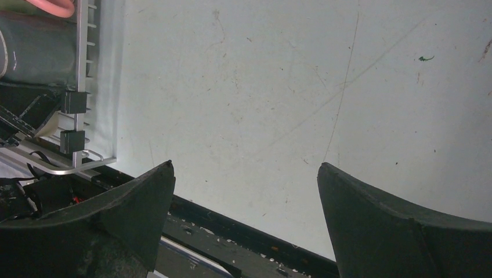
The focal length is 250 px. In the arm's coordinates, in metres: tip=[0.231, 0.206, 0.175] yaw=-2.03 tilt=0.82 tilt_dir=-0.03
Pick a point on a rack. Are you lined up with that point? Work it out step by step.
Rack: at (67, 137)
Where the gripper would land if it went straight down: (301, 132)
Gap right in the image ≈ -0.301 m
Gap up in the image ≈ -0.014 m
Image right, in the arm's axes = (cos(yaw), sin(yaw)) = (cos(-2.03), sin(-2.03)) = (-0.443, -0.896)
Image up, in the arm's axes = (-sin(yaw), cos(yaw)) = (0.896, -0.443)
Move = gap right × image right + gap up × image up = -0.301 × (-0.443, -0.896) + (-0.014) × (0.896, -0.443) = (0.121, 0.276) m
New position = tip + move = (0.231, 0.206) + (0.121, 0.276) = (0.352, 0.482) m
Length of the move = √(0.121² + 0.276²) = 0.301 m
Lined up (within 0.02 m)? 0.301 ≥ 0.02, so no
